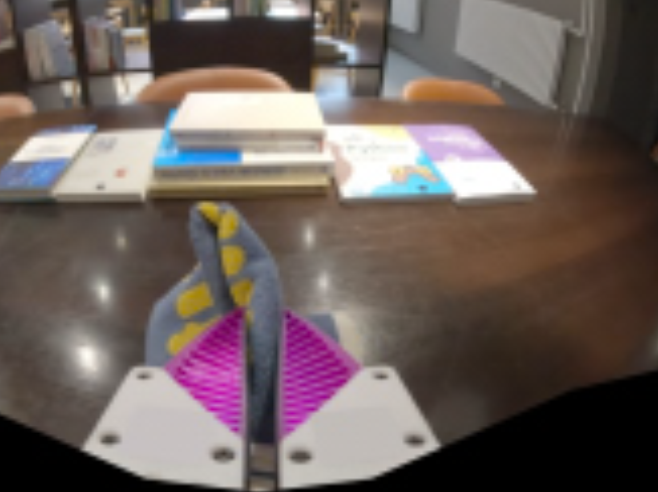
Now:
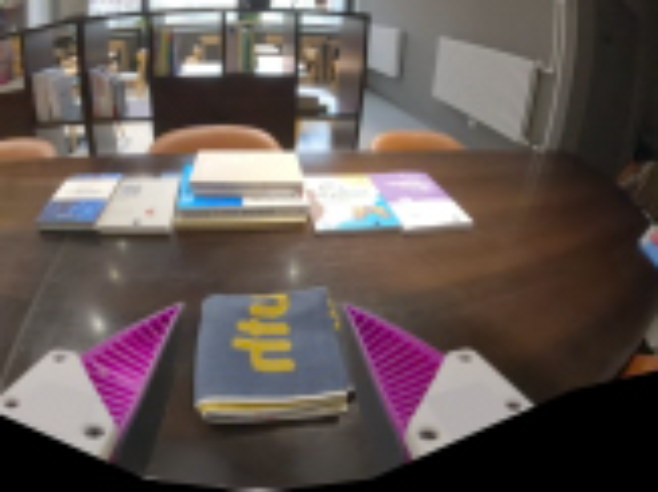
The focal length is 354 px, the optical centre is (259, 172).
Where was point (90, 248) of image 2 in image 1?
[45, 222]
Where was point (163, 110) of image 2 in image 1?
[163, 58]
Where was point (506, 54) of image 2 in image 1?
[534, 13]
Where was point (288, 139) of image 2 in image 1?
[304, 85]
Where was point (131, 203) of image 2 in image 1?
[99, 162]
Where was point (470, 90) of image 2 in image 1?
[495, 48]
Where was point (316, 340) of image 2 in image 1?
hidden
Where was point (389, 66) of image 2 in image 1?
[409, 22]
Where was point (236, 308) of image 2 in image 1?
hidden
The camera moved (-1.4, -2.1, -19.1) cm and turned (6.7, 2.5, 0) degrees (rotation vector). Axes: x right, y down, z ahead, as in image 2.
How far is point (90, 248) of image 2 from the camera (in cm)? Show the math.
Match in image 1: (45, 222)
Lens distortion: too large to triangulate
Estimated depth ≈ 61.3 cm
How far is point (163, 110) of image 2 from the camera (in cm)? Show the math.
Match in image 1: (163, 58)
Lens distortion: too large to triangulate
Estimated depth ≈ 173.5 cm
